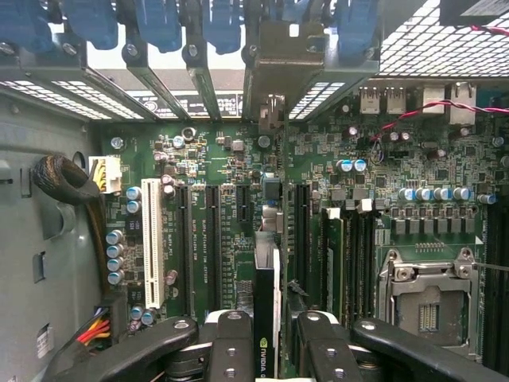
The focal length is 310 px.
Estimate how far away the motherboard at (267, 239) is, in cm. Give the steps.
Physical size ≈ 27.1 cm
Edges: (108, 249), (486, 227)
Apparent size = √((486 − 108)² + (249 − 227)²) = 379 px
Depth = focal length × physical size / apparent size = 310 × 27.1 / 379 = 22.2 cm
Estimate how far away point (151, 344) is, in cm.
8.7
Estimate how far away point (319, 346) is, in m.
0.087
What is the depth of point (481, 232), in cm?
22.9
